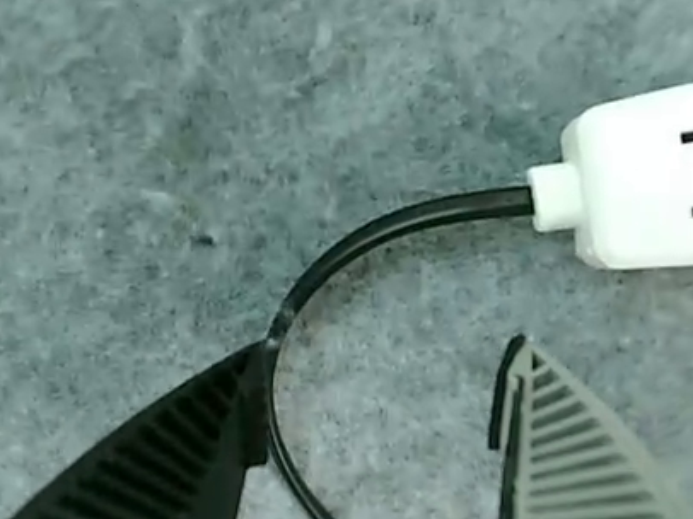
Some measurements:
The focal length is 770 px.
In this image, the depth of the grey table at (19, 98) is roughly six inches.
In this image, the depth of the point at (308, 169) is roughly six inches.
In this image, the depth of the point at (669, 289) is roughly six inches.
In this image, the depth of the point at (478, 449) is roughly seven inches.
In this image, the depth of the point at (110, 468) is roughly four inches.
